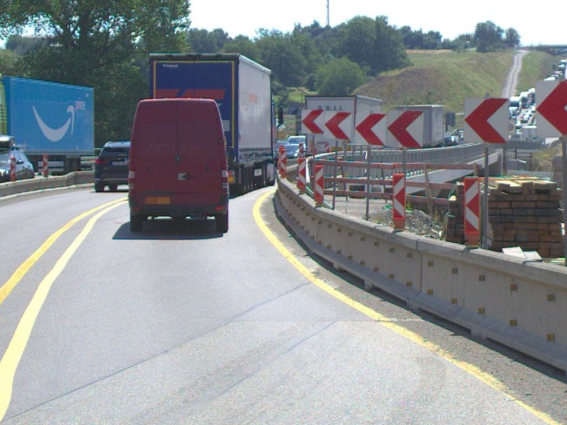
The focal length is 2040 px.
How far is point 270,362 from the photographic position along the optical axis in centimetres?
1679

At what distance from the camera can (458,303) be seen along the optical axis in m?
21.3

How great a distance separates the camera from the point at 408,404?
13799 millimetres

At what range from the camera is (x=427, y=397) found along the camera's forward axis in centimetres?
1417

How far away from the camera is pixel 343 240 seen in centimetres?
3375

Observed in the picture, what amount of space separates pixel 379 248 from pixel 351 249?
3.34 metres

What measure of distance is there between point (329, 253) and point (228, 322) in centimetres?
1296

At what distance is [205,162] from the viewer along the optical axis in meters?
39.0

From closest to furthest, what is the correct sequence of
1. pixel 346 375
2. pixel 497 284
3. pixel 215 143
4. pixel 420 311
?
1. pixel 346 375
2. pixel 497 284
3. pixel 420 311
4. pixel 215 143

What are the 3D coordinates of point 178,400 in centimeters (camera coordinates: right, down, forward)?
(-72, 128, 1397)

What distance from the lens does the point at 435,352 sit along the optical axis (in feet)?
57.6

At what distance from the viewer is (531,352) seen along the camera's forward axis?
17352mm

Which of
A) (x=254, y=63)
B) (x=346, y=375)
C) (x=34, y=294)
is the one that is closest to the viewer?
(x=346, y=375)

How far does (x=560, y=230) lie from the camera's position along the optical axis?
34.3 m

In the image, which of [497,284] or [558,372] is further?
[497,284]

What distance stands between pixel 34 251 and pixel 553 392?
20.0m

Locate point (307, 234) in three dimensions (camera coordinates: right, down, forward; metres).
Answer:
(0.46, 0.42, 38.70)

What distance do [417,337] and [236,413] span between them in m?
5.98

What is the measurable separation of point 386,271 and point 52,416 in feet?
46.5

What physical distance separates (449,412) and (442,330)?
6.53 metres

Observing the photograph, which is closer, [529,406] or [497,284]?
[529,406]

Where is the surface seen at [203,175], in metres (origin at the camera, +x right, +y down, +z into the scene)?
(-1.53, -0.71, 38.98)
